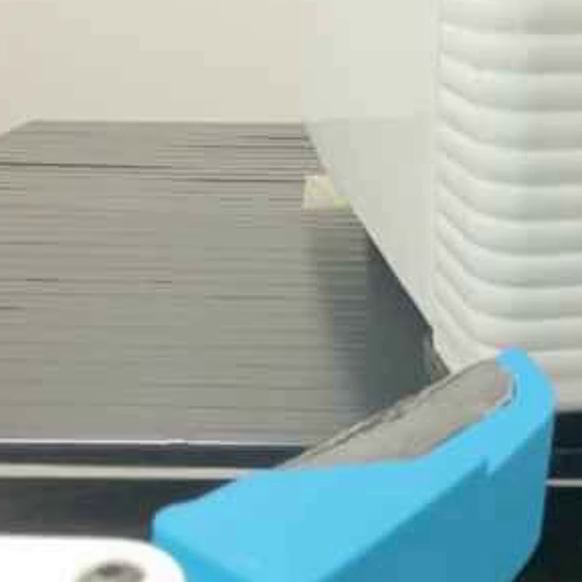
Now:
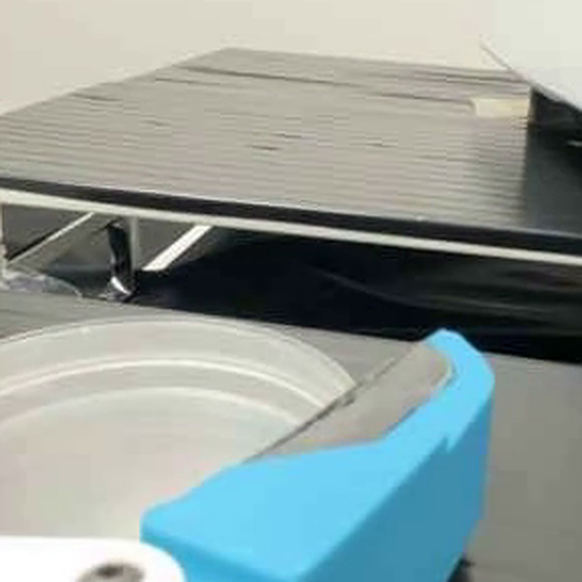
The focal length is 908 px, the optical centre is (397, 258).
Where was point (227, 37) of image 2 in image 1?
[32, 106]
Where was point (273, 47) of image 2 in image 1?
[89, 113]
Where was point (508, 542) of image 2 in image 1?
out of view
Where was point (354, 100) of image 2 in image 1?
[159, 195]
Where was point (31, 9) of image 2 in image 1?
out of view
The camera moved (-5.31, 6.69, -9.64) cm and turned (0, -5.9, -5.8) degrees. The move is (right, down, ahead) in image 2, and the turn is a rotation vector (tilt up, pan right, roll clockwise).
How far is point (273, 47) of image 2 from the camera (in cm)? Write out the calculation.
Match in image 1: (89, 113)
Lens distortion: small
With the camera's turn undone = (89, 113) rotated by (0, 5.9, 5.8) degrees = (206, 92)
Disparity in x = 206 - 273 = -67 px
Pixels from centre = 206 - 397 = -191 px
Depth = (focal length · move right - pixels from centre · move ahead) / disparity = (908 · (-5.31) - (-191) · (-9.64)) / (-67) = (-4821.48 - 1841.24) / (-67) = -6662.72 / (-67) = 99.4 cm
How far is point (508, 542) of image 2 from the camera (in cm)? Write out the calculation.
Match in image 1: out of view, so can't triangulate
Depth ≈ 17.7 cm
